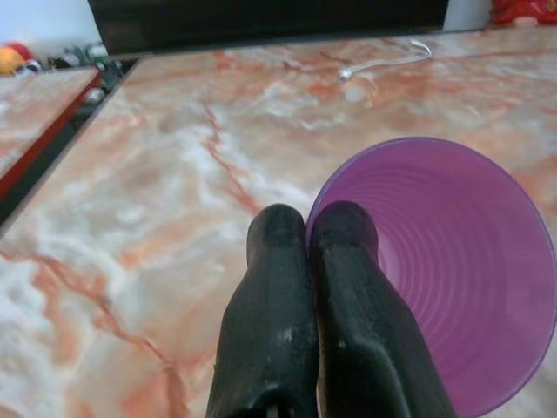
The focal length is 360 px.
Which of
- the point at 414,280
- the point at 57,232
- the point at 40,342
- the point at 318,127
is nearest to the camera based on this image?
the point at 414,280

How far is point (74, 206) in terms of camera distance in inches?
14.12

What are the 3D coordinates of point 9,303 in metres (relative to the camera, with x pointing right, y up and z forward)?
(-0.215, -0.074, 0.273)

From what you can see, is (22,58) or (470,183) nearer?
(470,183)

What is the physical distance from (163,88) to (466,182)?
1.892 feet

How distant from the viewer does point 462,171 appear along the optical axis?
108 millimetres

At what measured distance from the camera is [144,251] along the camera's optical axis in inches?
12.03

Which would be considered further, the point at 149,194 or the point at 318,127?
the point at 318,127

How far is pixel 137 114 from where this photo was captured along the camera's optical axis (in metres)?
0.515

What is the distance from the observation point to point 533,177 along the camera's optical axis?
348 mm

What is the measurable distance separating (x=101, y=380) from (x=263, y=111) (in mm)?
375

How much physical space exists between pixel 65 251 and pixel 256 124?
269 millimetres

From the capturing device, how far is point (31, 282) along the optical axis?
28.7cm

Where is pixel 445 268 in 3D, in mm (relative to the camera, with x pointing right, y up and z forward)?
(64, -23, 137)

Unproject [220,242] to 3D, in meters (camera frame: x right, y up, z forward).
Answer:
(-0.054, -0.029, 0.308)

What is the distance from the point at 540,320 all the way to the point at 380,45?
2.248ft

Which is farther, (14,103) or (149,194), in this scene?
(14,103)

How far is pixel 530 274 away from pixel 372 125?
0.362 metres

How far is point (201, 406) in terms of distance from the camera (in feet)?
0.688

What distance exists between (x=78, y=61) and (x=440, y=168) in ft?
4.579

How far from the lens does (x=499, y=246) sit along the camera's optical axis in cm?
11.4

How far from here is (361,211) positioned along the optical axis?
9.8cm

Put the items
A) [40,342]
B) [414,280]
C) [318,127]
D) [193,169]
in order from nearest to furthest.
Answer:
[414,280] → [40,342] → [193,169] → [318,127]
